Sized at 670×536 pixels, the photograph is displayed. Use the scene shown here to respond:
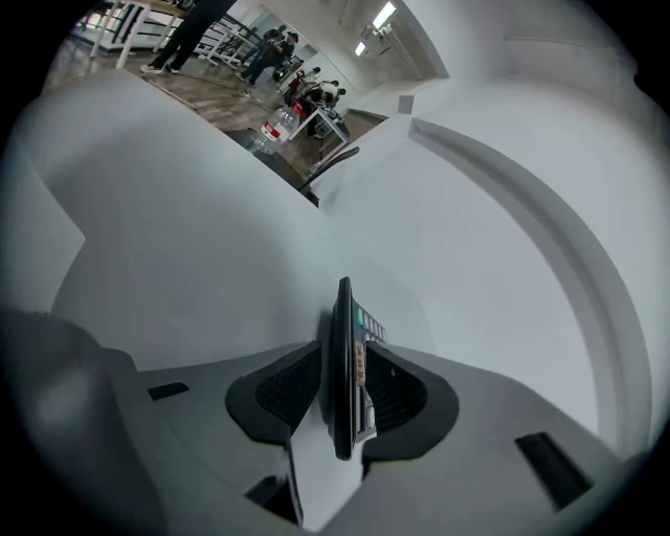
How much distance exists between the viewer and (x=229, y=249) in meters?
0.101

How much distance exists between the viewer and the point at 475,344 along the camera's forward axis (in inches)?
15.08

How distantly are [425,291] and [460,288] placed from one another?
5.26 inches

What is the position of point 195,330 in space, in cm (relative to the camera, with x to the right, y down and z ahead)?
(-7.6, 3.4, 6.4)

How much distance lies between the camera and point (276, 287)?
0.396 feet

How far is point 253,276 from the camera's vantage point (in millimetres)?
108

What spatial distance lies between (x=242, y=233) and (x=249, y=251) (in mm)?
16

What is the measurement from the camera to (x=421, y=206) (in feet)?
2.537

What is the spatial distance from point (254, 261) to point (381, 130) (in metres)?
1.720

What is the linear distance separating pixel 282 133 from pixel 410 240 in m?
1.253

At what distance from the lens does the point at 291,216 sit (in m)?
0.170

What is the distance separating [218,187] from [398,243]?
0.786 m

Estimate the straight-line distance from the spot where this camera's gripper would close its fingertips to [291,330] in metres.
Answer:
0.029

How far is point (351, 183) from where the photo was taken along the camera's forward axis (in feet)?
4.521

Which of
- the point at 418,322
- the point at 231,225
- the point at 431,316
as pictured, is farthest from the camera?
the point at 431,316

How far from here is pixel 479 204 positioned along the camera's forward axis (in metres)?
0.549

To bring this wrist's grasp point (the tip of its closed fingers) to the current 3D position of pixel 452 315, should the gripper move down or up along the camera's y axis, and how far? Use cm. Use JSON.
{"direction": "down", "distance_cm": 12.3}

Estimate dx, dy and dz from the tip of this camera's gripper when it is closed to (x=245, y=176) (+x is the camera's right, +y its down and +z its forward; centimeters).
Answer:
(-8.8, -14.5, 2.9)

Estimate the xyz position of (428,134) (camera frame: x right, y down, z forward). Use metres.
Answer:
(0.747, -1.087, 0.972)

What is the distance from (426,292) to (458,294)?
0.397 ft

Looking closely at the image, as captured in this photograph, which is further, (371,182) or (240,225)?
(371,182)

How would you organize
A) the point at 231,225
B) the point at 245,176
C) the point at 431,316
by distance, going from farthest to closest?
the point at 431,316 > the point at 245,176 > the point at 231,225

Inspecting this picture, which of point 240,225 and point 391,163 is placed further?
point 391,163

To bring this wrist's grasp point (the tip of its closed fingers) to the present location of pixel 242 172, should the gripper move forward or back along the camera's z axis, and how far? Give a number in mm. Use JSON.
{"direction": "forward", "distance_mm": 27}

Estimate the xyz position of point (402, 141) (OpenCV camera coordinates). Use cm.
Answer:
(57.8, -111.7, 114.6)

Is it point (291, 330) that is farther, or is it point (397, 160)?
point (397, 160)

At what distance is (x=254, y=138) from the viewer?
1.056m
